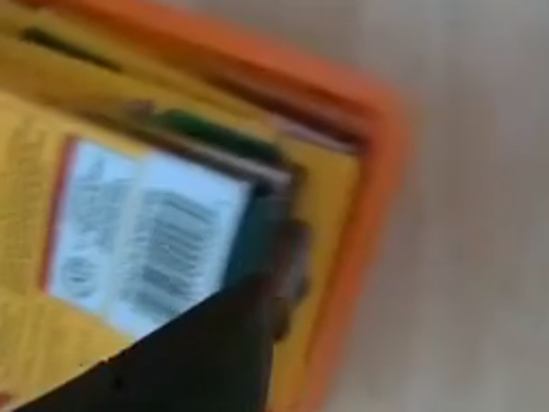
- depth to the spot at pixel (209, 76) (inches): 6.6
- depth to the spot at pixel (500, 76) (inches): 6.4
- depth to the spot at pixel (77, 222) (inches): 6.5
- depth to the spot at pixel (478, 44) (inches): 6.4
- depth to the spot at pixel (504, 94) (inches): 6.4
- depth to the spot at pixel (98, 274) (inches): 6.5
